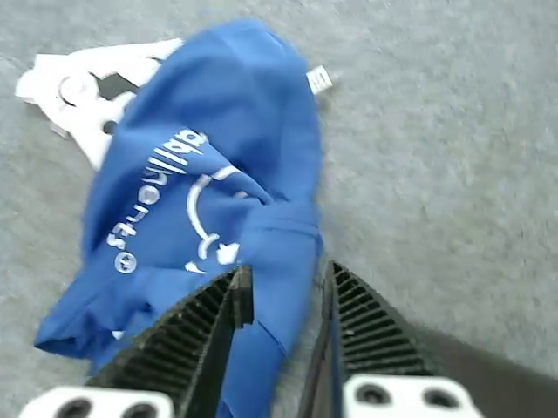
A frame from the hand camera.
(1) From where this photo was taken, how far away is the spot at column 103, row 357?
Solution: 24.5 cm
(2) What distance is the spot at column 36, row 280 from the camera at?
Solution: 27.5 cm
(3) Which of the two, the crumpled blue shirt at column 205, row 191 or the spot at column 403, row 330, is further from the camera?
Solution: The crumpled blue shirt at column 205, row 191
